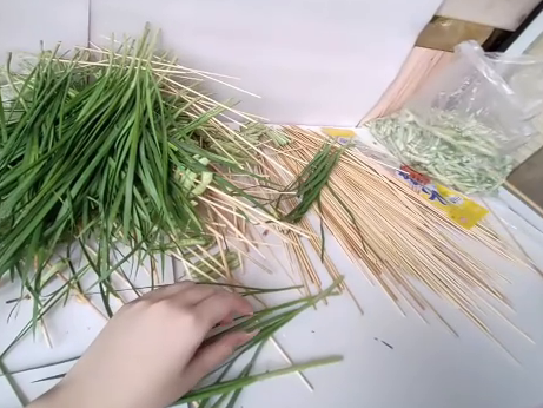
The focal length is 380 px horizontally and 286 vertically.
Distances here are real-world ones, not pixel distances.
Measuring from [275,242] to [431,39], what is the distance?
1.990ft

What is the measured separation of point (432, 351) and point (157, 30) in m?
0.589

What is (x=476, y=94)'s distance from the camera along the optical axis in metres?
0.562

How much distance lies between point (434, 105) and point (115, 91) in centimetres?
50.2

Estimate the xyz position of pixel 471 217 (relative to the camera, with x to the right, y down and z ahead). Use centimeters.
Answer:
(30.8, 2.1, 61.5)

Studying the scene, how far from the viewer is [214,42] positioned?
0.513 metres

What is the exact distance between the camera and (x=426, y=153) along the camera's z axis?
0.655m

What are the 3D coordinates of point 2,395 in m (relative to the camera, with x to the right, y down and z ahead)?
(-0.184, 0.167, 0.300)

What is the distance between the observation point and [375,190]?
59.2 cm

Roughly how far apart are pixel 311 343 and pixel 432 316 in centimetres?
14.8

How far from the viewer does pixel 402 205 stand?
0.584 meters

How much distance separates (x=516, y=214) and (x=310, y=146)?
37.2cm

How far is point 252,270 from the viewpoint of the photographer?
1.419 feet

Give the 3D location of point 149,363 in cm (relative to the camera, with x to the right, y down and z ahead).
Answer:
(-7.4, 12.1, 26.1)

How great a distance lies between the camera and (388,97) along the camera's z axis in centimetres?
72.2

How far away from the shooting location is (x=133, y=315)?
11.10 inches

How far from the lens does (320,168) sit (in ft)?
1.955
